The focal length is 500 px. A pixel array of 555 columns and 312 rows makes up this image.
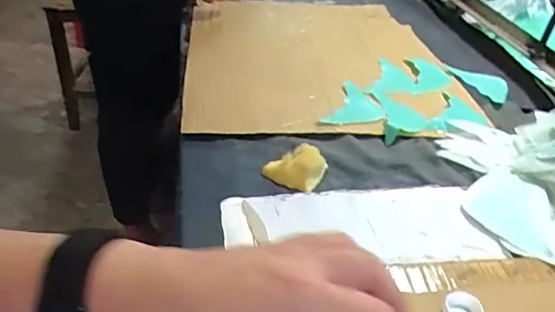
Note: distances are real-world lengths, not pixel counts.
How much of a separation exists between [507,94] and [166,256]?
673 mm

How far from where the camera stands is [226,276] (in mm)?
252

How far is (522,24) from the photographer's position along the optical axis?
89.7 cm

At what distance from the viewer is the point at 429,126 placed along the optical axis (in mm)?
684

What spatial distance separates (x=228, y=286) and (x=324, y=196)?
1.088 feet

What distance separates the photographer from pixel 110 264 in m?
0.25

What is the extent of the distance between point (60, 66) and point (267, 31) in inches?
57.19

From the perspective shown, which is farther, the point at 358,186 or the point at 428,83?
the point at 428,83

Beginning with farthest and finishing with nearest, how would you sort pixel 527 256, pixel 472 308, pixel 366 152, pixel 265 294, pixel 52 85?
pixel 52 85 → pixel 366 152 → pixel 527 256 → pixel 472 308 → pixel 265 294

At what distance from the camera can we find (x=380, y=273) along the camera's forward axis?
0.27m

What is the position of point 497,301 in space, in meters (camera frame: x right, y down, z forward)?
(0.200, 0.132, 0.440)

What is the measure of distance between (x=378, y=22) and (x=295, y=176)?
1.815ft

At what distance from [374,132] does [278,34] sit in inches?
13.68

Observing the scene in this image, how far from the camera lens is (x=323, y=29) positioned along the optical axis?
3.171 ft

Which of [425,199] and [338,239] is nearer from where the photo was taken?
[338,239]

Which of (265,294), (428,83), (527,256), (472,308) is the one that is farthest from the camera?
(428,83)

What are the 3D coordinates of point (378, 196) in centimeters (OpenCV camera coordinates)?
(11.8, 4.8, 57.3)

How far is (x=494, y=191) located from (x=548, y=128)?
11.3cm

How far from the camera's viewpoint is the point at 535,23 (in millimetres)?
874

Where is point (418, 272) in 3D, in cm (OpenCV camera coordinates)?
(13.9, 11.4, 48.0)

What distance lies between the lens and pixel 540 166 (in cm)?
58.8

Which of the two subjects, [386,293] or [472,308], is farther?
[472,308]

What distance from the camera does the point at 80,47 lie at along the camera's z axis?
93.75 inches
